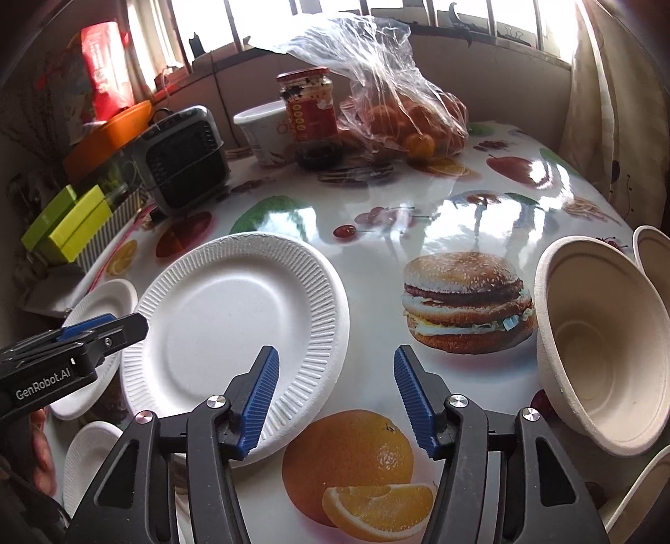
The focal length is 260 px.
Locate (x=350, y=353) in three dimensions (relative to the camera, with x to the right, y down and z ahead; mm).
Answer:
(9, 39, 143)

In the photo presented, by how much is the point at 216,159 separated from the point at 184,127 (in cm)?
6.7

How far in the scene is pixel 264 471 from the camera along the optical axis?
0.104m

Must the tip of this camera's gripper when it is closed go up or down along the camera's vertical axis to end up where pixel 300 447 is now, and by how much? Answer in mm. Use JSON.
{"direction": "down", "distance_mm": 46}

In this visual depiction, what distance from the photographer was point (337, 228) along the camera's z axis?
218 mm

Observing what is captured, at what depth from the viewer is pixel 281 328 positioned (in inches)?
6.32

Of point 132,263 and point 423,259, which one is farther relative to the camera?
point 132,263

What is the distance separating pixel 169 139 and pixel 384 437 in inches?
13.87

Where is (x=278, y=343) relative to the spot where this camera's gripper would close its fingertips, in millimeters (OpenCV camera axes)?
(-35, 0, 24)

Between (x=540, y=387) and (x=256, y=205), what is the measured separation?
0.304 meters

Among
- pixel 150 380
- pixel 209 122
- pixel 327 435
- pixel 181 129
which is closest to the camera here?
pixel 327 435

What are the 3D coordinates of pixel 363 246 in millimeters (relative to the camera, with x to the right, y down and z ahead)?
(22, -30, 199)

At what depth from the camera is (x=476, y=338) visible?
13.3 centimetres

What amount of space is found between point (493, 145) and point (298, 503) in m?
0.477

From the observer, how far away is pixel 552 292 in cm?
10.3

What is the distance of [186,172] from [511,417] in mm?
373

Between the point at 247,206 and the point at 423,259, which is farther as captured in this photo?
the point at 247,206

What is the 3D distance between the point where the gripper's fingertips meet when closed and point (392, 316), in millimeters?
46

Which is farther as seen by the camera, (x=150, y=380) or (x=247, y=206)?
(x=247, y=206)

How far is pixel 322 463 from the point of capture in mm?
105

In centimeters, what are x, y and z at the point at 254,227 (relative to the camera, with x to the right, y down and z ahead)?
(-7.9, -5.7, 24.3)

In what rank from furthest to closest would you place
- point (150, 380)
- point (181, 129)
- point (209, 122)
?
point (209, 122) → point (181, 129) → point (150, 380)

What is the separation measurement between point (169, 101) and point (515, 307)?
0.749 m

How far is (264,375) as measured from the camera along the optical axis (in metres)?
0.095

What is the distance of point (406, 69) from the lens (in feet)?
0.871

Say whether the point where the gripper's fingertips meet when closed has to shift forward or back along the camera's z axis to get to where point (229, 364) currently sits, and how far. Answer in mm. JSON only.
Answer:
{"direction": "forward", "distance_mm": 19}

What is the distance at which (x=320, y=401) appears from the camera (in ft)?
0.378
